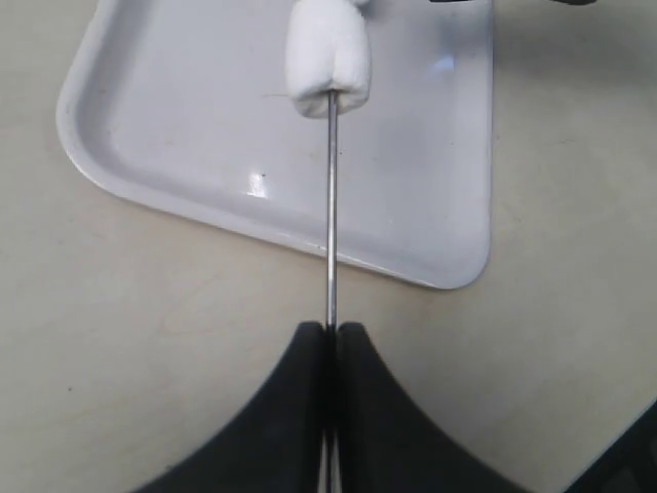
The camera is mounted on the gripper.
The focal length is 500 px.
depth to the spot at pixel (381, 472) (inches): 2.5
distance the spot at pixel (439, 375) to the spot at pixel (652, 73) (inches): 12.7
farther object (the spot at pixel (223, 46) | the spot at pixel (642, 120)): spot at pixel (642, 120)
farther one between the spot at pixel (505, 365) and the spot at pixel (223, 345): spot at pixel (505, 365)
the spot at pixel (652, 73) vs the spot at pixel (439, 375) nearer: spot at pixel (439, 375)
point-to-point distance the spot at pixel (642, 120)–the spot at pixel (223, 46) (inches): 12.0
